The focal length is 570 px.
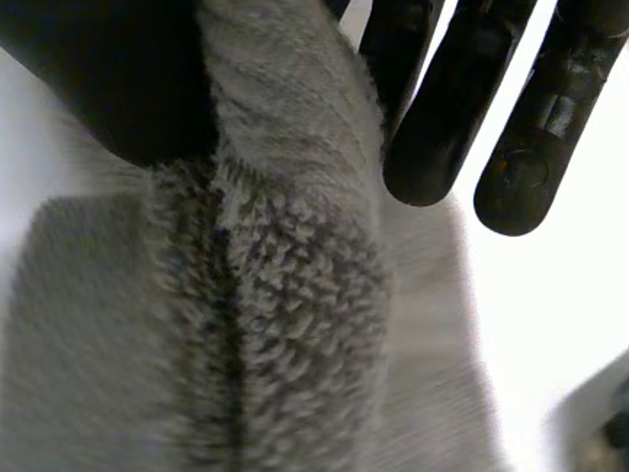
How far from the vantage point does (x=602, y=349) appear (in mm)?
349

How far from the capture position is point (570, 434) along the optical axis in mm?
305

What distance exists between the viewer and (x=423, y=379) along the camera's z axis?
0.27 metres

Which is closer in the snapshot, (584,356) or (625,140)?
(584,356)

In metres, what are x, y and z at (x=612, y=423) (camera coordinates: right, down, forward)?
(0.139, 0.088, 0.264)

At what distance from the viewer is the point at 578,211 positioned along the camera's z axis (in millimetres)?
391

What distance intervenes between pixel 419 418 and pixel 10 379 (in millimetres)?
164

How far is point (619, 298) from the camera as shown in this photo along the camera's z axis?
1.250 feet

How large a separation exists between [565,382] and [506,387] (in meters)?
0.05

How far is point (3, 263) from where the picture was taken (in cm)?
18.7

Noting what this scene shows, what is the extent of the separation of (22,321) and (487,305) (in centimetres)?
22.1

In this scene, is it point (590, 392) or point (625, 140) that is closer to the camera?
point (590, 392)

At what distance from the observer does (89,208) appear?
200 millimetres

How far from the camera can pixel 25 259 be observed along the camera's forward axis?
190 millimetres

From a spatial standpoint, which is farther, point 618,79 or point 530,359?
point 618,79

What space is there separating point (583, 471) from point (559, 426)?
0.081 feet

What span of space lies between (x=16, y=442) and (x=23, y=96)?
118mm

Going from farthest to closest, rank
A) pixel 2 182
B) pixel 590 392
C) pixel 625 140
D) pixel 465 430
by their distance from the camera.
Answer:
pixel 625 140
pixel 590 392
pixel 465 430
pixel 2 182

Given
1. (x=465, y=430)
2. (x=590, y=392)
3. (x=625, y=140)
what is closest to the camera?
(x=465, y=430)

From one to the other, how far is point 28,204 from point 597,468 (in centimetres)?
27.0

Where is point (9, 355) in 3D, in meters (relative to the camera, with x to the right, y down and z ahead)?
(-0.093, 0.036, 0.179)

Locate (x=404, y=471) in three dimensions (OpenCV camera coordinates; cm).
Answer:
(3.8, 9.9, 24.3)

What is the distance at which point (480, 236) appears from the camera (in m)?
0.32
